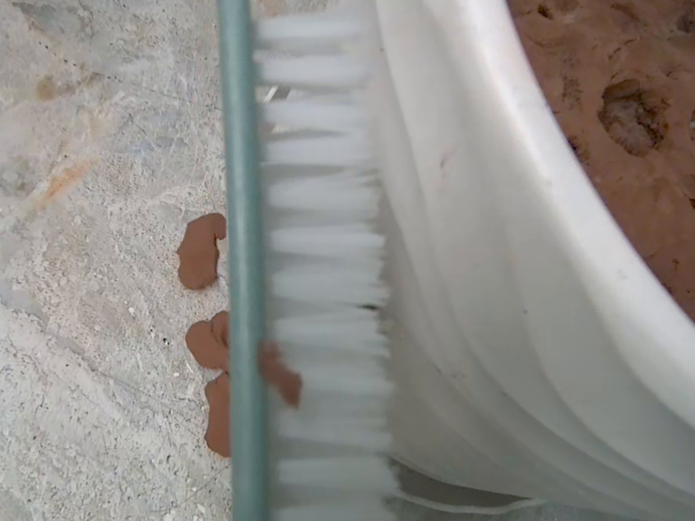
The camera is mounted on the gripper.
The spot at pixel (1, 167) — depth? 20.2cm
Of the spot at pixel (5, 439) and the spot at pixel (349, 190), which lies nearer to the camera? The spot at pixel (349, 190)
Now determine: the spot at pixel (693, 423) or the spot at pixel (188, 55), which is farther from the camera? The spot at pixel (188, 55)
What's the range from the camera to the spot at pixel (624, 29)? 15.8cm
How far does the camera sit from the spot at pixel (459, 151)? 8.8cm
